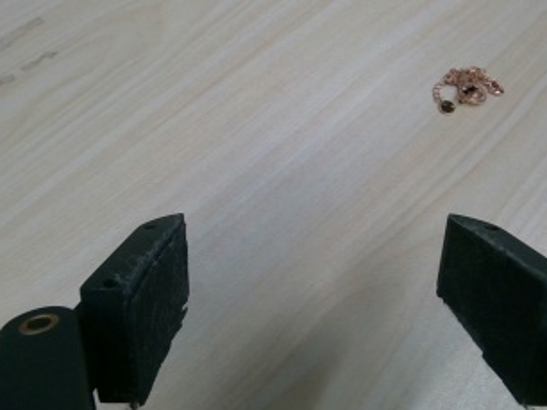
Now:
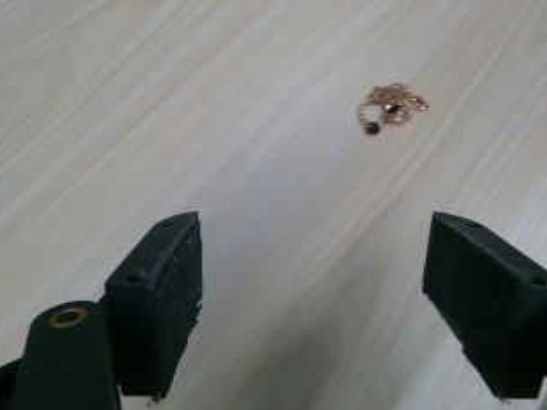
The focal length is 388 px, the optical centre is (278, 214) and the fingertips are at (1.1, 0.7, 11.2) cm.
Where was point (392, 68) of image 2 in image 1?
[469, 53]
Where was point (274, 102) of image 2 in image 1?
[351, 75]
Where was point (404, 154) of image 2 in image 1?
[477, 134]
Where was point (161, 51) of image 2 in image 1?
[246, 17]
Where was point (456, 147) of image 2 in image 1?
[530, 132]
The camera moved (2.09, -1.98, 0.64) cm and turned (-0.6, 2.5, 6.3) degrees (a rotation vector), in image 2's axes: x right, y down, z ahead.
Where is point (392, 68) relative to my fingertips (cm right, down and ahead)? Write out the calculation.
In image 1: (469, 53)
Lens distortion: small
Corrected for the turn = (469, 53) rotated by (0.6, -2.5, -6.3) degrees = (431, 33)
Disparity in x = 431 - 392 = 39 px
Pixels from centre = 431 - 278 = 153 px
Depth = (focal length * move right - pixels from centre * move ahead) / disparity = (388 * 2.09 - 153 * 0.64) / 39 = (810.92 - 97.92) / 39 = 713 / 39 = 18.3 cm
Right of the camera = (x - centre x) * depth / focal length = (392 - 278) * 18.3 / 388 = 5.4 cm
Down from the camera = (y - centre y) * depth / focal length = (68 - 214) * 18.3 / 388 = -6.9 cm
From the fingertips = (right, down, depth) - fingertips = (5.4, -6.9, 18.3) - (1.1, 0.7, 11.2) = (4.3, -7.6, 7.1) cm
If I closed now, would that point be between the fingertips? no
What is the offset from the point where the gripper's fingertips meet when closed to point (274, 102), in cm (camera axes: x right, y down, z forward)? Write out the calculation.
In image 1: (351, 75)
Lens distortion: small
Corrected for the turn = (351, 75) rotated by (0.6, -2.5, -6.3) degrees = (318, 65)
Disparity in x = 318 - 274 = 44 px
Pixels from centre = 318 - 278 = 40 px
Depth = (focal length * move right - pixels from centre * move ahead) / disparity = (388 * 2.09 - 40 * 0.64) / 44 = (810.92 - 25.6) / 44 = 785.32 / 44 = 17.8 cm
Right of the camera = (x - centre x) * depth / focal length = (274 - 278) * 17.8 / 388 = -0.2 cm
Down from the camera = (y - centre y) * depth / focal length = (102 - 214) * 17.8 / 388 = -5.1 cm
From the fingertips = (right, down, depth) - fingertips = (-0.2, -5.1, 17.8) - (1.1, 0.7, 11.2) = (-1.3, -5.8, 6.6) cm
If I closed now, would that point be between the fingertips? no
